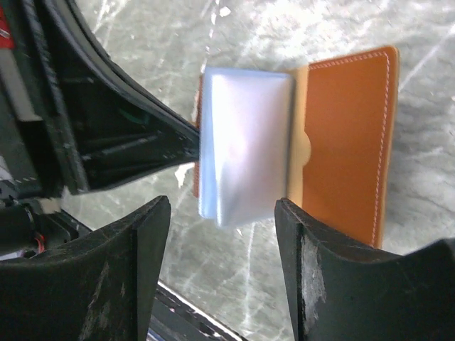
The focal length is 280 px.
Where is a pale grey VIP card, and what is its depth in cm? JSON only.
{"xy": [247, 103], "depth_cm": 16.8}
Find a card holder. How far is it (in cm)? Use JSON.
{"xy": [338, 140], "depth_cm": 15.5}
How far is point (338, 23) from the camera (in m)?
0.178
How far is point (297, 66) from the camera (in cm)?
19.3
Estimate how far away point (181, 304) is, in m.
0.273
